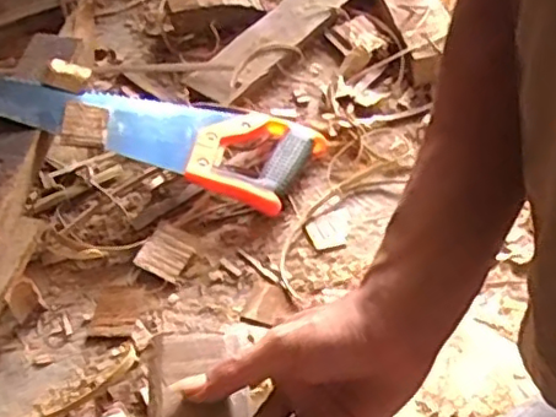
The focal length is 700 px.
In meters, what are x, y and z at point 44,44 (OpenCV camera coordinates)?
(-0.254, -0.179, 0.753)

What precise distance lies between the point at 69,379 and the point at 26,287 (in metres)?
0.096

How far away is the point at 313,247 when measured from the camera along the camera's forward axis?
68.4 cm

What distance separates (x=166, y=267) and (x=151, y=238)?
3.3 centimetres

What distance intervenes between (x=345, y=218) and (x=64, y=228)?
281 mm

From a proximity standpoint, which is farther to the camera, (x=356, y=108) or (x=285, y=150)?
(x=356, y=108)

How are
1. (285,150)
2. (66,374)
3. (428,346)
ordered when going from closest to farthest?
(428,346) → (66,374) → (285,150)

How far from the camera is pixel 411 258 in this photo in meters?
0.395

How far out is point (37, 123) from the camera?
2.193ft

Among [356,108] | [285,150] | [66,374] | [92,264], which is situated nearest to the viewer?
[66,374]

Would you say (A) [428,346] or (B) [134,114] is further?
(B) [134,114]

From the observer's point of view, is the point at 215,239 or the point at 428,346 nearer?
the point at 428,346

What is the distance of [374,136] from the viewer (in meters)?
0.780

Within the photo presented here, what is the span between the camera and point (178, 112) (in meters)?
0.751

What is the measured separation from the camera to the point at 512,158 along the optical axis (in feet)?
1.294

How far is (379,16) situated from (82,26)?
0.388 m

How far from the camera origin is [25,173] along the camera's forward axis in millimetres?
638

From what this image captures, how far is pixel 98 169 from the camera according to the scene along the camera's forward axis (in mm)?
741

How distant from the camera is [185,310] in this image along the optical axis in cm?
63.2

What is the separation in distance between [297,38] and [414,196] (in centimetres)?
52.8

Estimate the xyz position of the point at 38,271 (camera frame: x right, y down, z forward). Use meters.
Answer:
(-0.228, 0.060, 0.658)

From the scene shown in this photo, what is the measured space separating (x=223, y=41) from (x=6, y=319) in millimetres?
453

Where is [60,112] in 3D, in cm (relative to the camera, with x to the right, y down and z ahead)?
(-21.4, -9.5, 68.1)
